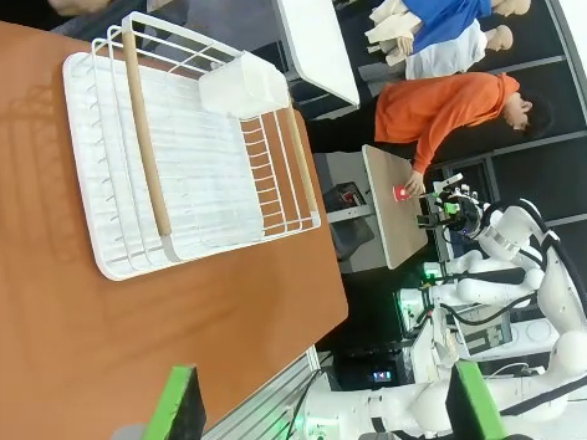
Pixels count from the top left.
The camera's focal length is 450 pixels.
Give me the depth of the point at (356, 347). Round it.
roughly 225 centimeters
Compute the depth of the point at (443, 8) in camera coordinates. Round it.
roughly 169 centimeters
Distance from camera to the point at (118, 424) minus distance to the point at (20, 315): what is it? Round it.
roughly 7 centimeters
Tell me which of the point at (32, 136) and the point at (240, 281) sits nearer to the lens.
the point at (32, 136)
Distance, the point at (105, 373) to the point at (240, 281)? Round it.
roughly 35 centimeters
